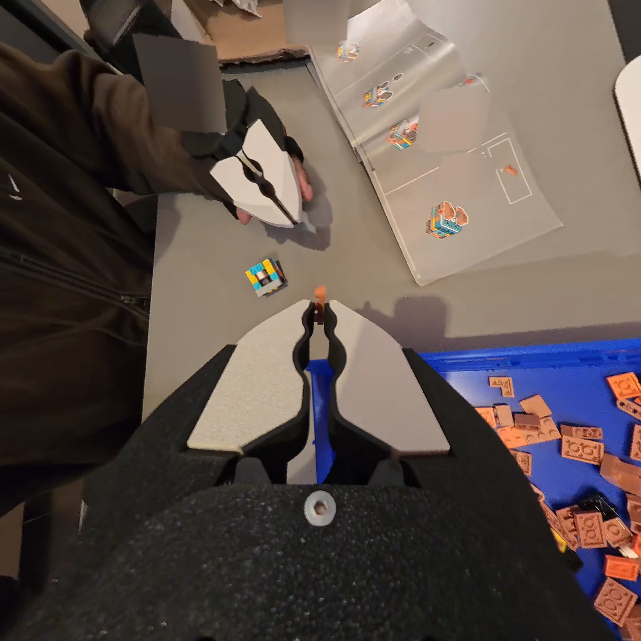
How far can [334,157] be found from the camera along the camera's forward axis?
1.076 feet

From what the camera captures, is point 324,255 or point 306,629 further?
point 324,255

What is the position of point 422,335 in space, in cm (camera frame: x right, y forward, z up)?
(9.9, 26.1, -1.5)

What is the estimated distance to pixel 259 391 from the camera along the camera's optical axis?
0.078 m

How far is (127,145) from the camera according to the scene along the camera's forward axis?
0.357m

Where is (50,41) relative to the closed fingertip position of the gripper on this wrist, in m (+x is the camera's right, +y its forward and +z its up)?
(-0.572, 0.426, 0.583)

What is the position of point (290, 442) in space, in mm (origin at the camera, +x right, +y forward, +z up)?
(-8, 71, -32)

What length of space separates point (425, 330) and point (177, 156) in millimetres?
362

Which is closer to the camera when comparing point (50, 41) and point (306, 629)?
point (306, 629)

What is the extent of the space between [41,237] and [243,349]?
387mm

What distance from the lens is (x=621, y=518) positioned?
0.629 feet

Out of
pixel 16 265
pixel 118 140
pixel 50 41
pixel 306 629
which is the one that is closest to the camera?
pixel 306 629

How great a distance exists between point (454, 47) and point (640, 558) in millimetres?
447

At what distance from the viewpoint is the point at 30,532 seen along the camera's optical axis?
1.437 metres

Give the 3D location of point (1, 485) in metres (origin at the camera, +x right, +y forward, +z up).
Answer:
(-0.351, 0.296, -0.182)

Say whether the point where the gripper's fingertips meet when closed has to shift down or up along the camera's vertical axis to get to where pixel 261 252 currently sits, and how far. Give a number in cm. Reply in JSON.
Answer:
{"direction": "up", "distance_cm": 7.9}

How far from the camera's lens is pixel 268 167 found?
0.219 m

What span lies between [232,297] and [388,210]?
21.6 centimetres

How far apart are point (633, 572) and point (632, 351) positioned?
163 mm

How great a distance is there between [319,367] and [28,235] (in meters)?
0.359

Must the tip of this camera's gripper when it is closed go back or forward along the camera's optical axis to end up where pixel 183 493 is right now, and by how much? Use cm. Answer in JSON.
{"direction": "back", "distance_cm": 8.9}

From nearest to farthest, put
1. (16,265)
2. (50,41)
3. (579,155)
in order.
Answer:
1. (579,155)
2. (16,265)
3. (50,41)

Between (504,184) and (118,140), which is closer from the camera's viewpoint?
(504,184)

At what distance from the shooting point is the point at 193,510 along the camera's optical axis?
0.161 ft

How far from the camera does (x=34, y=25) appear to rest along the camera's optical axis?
55.0cm

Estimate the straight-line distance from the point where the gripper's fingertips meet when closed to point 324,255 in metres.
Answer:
0.181

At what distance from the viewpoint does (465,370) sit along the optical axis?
23.5cm
